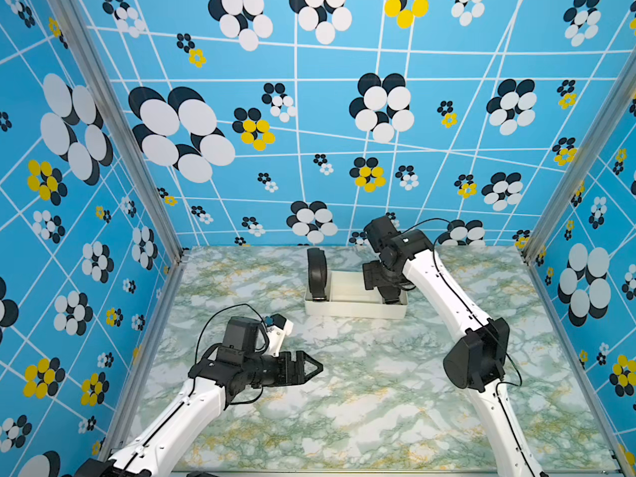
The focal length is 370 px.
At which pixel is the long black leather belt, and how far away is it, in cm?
(318, 264), 97.0 cm
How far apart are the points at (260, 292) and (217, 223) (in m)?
0.272
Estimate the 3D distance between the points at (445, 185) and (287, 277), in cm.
55.1
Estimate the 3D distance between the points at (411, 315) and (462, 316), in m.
0.438
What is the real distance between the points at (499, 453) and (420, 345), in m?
0.374
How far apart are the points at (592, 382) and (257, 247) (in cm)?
105.4
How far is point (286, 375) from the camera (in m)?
0.717
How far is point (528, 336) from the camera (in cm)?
102.1
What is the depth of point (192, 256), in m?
1.228
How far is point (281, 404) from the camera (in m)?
0.909
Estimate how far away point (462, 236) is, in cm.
122.8
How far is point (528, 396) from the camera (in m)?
0.917
